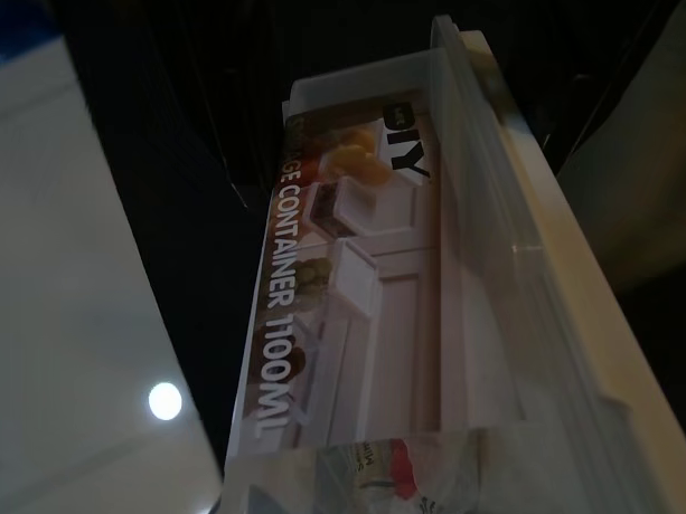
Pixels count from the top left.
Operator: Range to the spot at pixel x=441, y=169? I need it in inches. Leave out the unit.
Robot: 4.1
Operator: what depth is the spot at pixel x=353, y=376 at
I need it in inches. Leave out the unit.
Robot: 3.1
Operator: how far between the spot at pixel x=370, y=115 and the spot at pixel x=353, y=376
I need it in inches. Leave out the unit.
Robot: 2.7
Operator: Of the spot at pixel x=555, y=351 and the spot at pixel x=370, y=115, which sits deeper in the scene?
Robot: spot at pixel x=370, y=115
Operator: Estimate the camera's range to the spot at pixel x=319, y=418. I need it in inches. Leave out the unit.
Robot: 3.0
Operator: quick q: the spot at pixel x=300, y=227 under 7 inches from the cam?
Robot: yes
